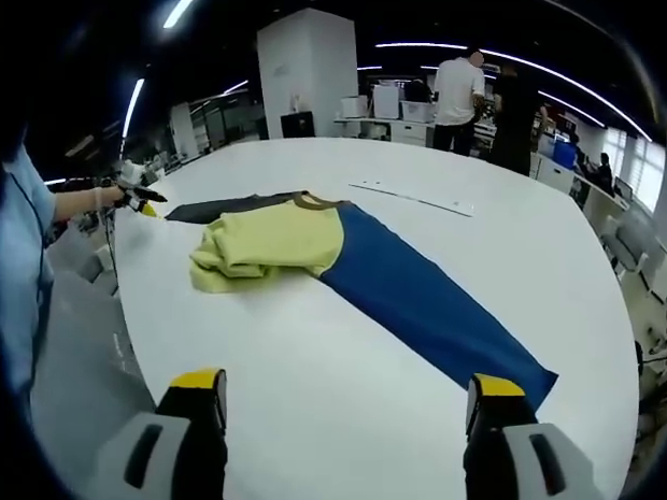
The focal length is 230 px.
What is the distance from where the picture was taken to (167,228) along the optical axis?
1.663 ft

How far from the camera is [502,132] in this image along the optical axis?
124.0 centimetres

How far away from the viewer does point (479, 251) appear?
12.23 inches

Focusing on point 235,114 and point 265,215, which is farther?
point 235,114

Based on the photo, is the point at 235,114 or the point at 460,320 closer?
the point at 460,320

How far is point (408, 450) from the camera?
0.122 m

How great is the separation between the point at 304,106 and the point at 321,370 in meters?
2.994

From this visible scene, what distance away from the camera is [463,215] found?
0.403m

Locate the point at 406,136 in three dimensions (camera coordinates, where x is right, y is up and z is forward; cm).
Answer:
(73.1, 119.5, 205.1)

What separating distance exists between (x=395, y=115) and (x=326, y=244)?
2354mm

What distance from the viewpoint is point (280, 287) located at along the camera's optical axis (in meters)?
0.288

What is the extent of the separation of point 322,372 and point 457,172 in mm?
698

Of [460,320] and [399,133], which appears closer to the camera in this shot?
[460,320]

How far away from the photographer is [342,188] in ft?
1.760

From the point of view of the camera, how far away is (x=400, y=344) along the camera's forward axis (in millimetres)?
208

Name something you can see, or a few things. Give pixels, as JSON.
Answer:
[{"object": "white pillar", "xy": [308, 69]}]

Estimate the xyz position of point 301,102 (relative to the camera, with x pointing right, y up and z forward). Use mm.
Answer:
(-419, 1890, 2434)

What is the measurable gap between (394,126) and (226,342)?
7.988 feet
